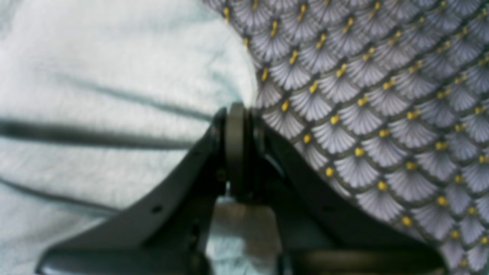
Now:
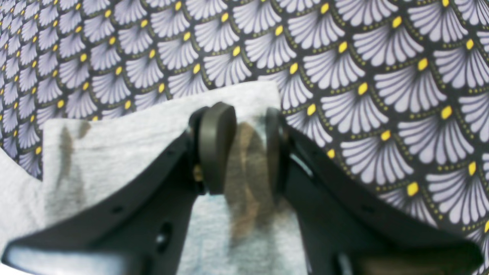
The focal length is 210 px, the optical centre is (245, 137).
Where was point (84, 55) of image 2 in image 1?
out of view
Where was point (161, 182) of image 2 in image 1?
on the gripper
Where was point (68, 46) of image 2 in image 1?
out of view
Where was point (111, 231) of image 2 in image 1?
on the gripper
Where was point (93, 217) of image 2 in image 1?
on the gripper
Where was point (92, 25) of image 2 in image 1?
out of view
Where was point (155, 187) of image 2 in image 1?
on the gripper
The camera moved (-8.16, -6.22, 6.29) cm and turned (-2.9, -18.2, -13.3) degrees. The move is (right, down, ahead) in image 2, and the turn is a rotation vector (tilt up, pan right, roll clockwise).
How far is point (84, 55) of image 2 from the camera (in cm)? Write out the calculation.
In image 1: out of view, so can't triangulate
Estimated depth ≈ 15.9 cm
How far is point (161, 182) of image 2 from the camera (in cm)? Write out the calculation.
In image 1: it moves with the camera, so can't triangulate
Estimated depth ≈ 6.7 cm
